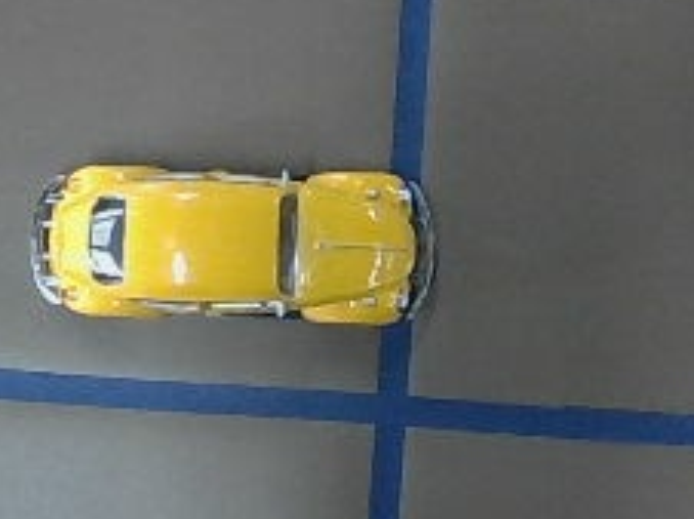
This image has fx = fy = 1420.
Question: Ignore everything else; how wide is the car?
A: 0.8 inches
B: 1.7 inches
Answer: B

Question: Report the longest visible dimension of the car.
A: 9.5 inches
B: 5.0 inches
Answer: B

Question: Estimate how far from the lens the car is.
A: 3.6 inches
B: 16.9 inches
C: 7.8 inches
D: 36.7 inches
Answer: B

